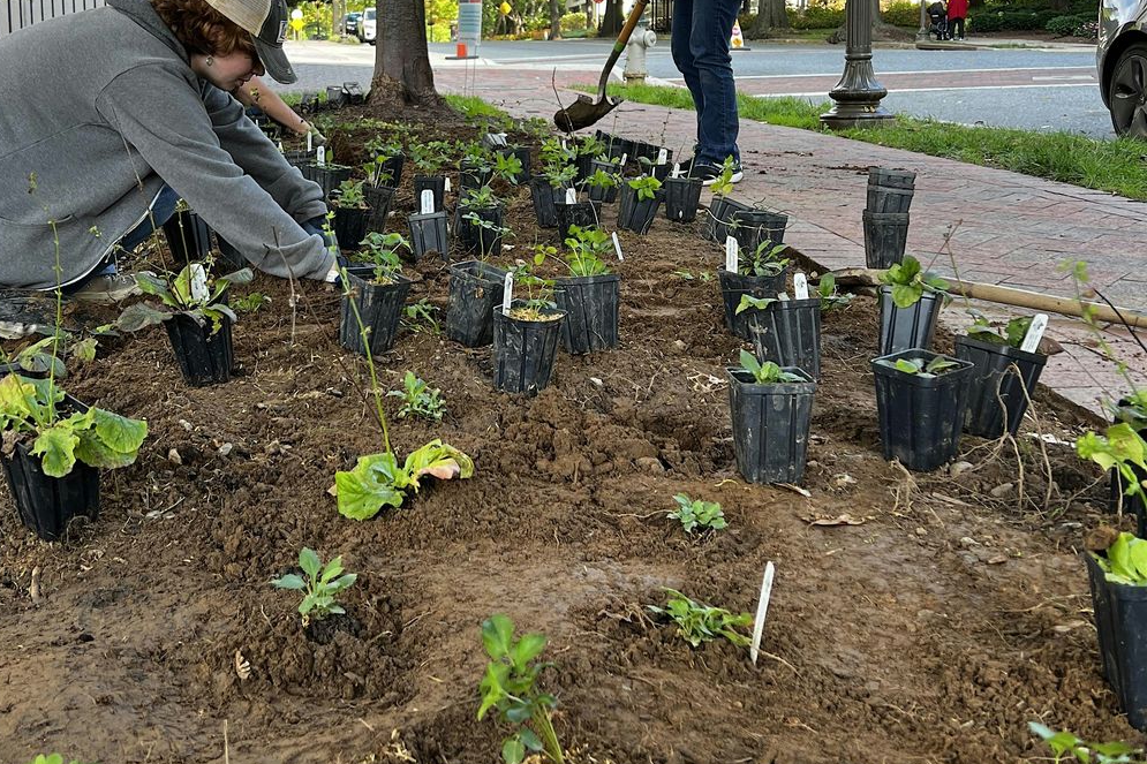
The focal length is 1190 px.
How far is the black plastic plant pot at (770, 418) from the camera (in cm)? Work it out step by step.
Edges: (781, 369), (781, 484)
True span ≈ 24.5 cm
Span in the image = 484 - 369 = 115 px
Distance from the camera = focal length × true span / span in the image = 1190 × 24.5 / 115 = 253.5 cm
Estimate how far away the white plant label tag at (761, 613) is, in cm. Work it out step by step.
Edges: (771, 561), (751, 661)
True span ≈ 15.9 cm
Span in the image = √((771 - 751)² + (661 - 561)²) = 102 px
Distance from the camera = focal length × true span / span in the image = 1190 × 15.9 / 102 = 185.5 cm
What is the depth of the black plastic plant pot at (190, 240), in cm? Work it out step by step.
Edges: (181, 207), (199, 260)
True span ≈ 22.3 cm
Span in the image = √((199 - 181)² + (260 - 207)²) = 56 px
Distance from the camera = focal length × true span / span in the image = 1190 × 22.3 / 56 = 473.9 cm
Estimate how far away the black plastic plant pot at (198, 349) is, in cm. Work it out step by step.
Edges: (198, 318), (198, 387)
True span ≈ 19.4 cm
Span in the image = 387 - 318 = 69 px
Distance from the camera = focal length × true span / span in the image = 1190 × 19.4 / 69 = 334.6 cm
